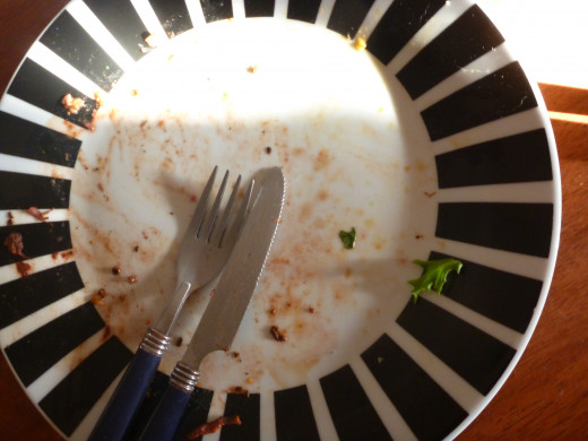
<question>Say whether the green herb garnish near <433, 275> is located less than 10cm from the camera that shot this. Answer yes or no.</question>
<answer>no</answer>
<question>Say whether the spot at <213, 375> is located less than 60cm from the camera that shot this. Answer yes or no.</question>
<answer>yes</answer>
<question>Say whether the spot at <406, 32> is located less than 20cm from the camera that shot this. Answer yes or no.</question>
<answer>no</answer>
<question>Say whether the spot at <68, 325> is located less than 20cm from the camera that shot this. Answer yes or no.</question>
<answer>no</answer>
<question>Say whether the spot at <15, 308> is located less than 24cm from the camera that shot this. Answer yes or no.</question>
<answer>no</answer>
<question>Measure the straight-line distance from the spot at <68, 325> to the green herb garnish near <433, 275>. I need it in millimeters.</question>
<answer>about 184mm</answer>
